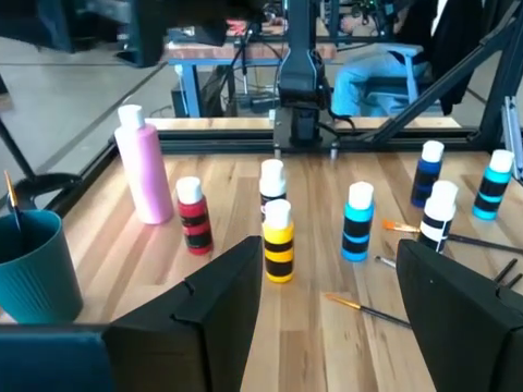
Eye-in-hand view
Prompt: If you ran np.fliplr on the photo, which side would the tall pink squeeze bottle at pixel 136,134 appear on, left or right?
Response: Right.

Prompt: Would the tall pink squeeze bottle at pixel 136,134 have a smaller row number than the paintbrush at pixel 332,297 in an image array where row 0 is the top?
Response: Yes.

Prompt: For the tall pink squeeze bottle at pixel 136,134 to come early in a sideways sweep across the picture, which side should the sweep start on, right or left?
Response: Left.

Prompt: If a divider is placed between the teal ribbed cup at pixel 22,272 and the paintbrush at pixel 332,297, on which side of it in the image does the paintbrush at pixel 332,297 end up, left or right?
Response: Right.

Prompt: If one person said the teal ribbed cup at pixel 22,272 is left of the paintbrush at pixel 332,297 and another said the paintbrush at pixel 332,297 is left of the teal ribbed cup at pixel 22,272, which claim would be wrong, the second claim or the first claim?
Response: The second claim.

